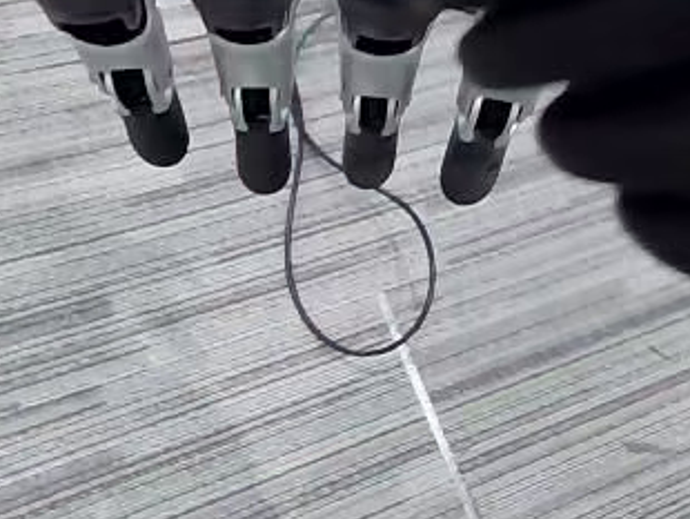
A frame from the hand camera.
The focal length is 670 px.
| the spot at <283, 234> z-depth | 69.4 centimetres |
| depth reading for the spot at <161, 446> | 61.3 centimetres |
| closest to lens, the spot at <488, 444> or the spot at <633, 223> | the spot at <633, 223> |
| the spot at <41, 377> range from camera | 61.5 centimetres |
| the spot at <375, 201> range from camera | 72.1 centimetres |
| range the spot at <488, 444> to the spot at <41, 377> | 42.2 centimetres |
